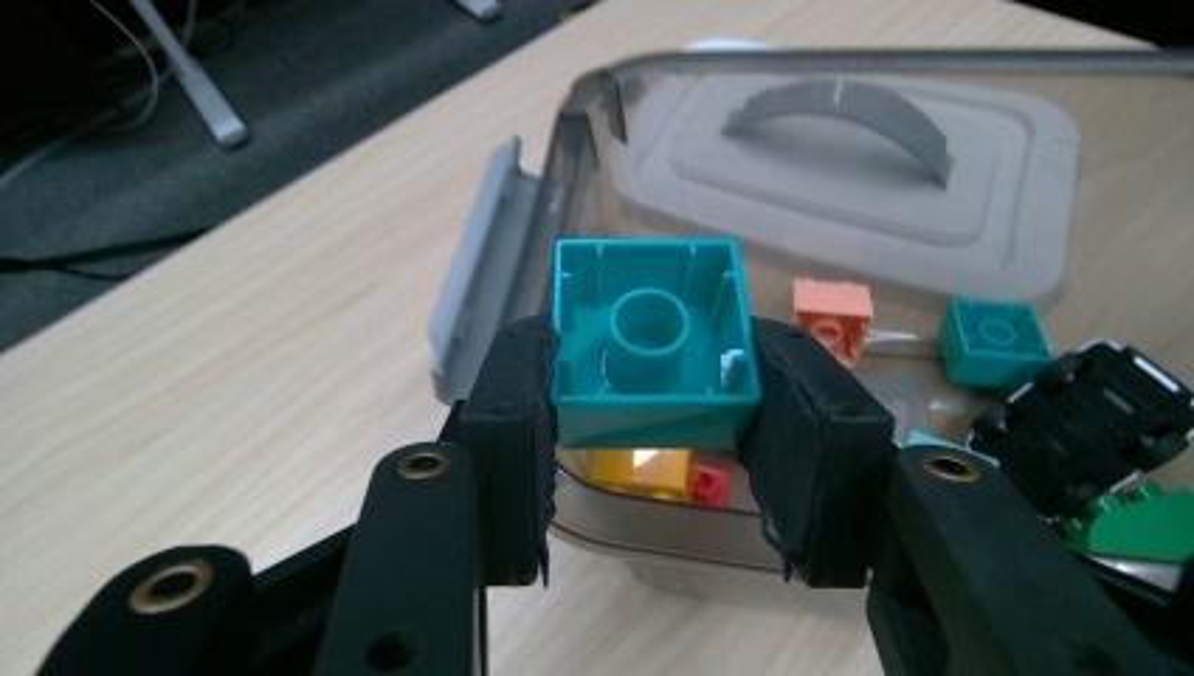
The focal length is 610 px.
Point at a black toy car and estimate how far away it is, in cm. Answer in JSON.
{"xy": [1085, 423], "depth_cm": 21.2}
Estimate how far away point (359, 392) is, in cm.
29.5
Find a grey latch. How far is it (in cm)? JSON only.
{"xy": [471, 266], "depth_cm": 16.8}
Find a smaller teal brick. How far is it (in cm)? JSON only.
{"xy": [992, 339], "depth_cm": 25.1}
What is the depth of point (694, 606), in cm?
22.8
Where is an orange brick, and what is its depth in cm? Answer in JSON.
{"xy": [832, 314], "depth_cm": 25.3}
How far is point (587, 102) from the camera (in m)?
0.196
